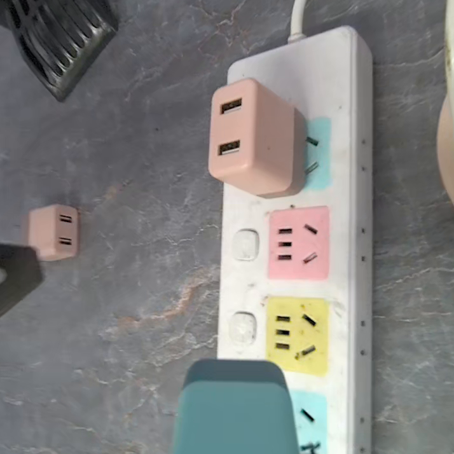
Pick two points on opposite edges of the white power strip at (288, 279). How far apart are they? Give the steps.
Real size ~ 8.0 cm
Edges: (220, 279), (371, 280)
Apparent size = sqrt((371 - 220)**2 + (280 - 279)**2) = 151 px
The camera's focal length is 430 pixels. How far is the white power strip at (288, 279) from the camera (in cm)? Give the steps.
Distance = focal length * real size / apparent size = 430 * 8.0 / 151 = 22.8 cm
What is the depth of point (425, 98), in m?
0.22
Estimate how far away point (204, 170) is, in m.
0.29
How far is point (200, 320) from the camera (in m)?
0.28
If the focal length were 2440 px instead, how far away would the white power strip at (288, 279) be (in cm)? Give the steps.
Distance = focal length * real size / apparent size = 2440 * 8.0 / 151 = 129.3 cm
